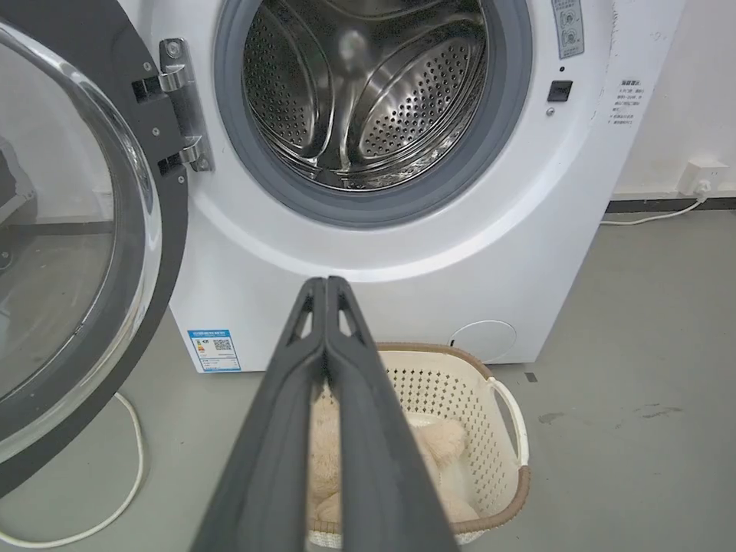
Of the point at (2,441) and the point at (405,193), the more remote from the camera is the point at (405,193).
Judging by eye, the point at (224,432) is 600 mm from the camera.
Subtracting the depth of the point at (110,221) from that of the point at (570,132) gives 120 mm.
In camera coordinates, the point at (589,295) has a depth of 874 mm.
Measured from the camera, the point at (280,266) is 512 mm away.
